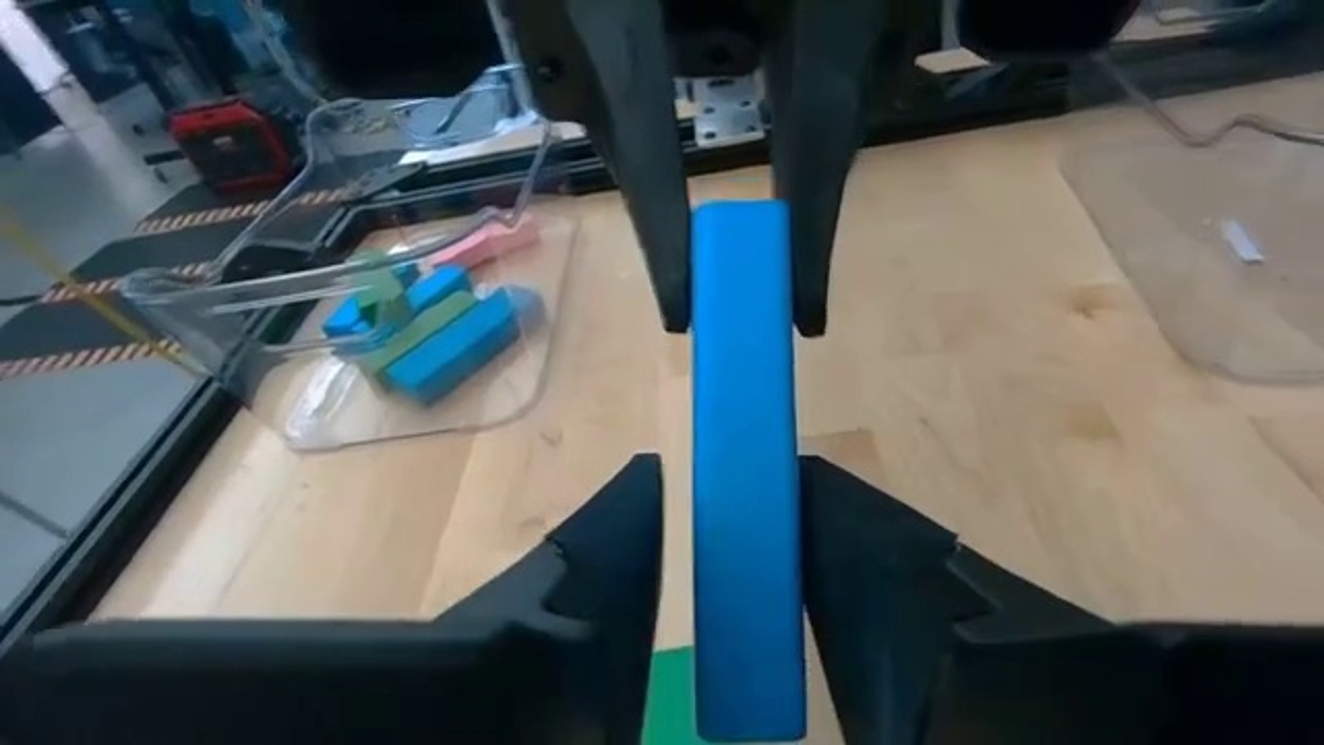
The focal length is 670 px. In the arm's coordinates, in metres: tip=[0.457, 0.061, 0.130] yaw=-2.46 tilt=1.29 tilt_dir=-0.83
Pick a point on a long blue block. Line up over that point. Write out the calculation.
Long blue block: at (747, 414)
Where the gripper would land: (729, 496)
Error right in the image ≈ 0.005 m
Error up in the image ≈ -0.003 m
Image right, in the arm's axes = (cos(yaw), sin(yaw)) = (cos(-2.46), sin(-2.46)) = (-0.777, -0.630)
Image up, in the arm's axes = (-sin(yaw), cos(yaw)) = (0.630, -0.777)
Move = error right * image right + error up * image up = 0.005 * (-0.777, -0.630) + (-0.003) * (0.630, -0.777) = (-0.006, -0.001) m
New position = tip + move = (0.457, 0.061) + (-0.006, -0.001) = (0.451, 0.060) m
Length of the move = sqrt((-0.006)^2 + (-0.001)^2) = 0.006 m
Lined up to begin with (within 0.02 m)? 0.006 < 0.02, so yes
